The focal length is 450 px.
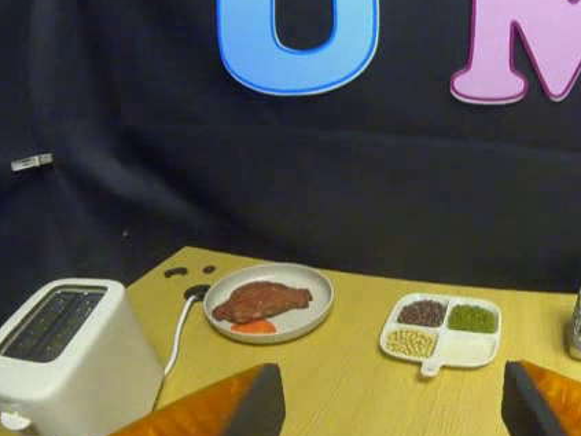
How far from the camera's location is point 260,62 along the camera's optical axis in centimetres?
72.2

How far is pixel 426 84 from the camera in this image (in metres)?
0.62

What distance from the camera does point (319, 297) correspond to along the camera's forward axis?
2.267 ft

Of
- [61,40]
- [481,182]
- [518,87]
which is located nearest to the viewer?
[518,87]

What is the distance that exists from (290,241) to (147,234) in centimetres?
40.6

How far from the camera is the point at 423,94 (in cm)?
63.3

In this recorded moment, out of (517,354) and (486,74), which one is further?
(486,74)

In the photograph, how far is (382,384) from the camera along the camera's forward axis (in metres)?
0.50

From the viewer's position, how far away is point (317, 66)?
0.68 metres

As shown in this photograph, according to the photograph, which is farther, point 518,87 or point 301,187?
point 301,187

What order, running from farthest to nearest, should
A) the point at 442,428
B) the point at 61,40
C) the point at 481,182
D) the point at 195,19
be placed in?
the point at 61,40
the point at 195,19
the point at 481,182
the point at 442,428

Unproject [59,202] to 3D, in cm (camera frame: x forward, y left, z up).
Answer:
(106.4, 60.7, 3.6)

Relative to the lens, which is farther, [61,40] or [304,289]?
[61,40]

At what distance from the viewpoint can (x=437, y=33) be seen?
585 mm

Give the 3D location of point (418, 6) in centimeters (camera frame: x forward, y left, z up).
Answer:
(57.8, -17.4, 36.0)

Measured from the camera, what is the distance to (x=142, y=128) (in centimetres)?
90.5

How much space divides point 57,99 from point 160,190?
1.276ft

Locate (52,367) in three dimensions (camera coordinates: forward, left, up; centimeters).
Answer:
(34.3, 22.1, -15.1)

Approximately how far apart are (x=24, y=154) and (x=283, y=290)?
0.78 metres

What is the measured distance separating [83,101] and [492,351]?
100.1 cm

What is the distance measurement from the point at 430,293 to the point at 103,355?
0.47m

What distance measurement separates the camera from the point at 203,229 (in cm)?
97.1

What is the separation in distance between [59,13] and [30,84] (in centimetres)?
20.7
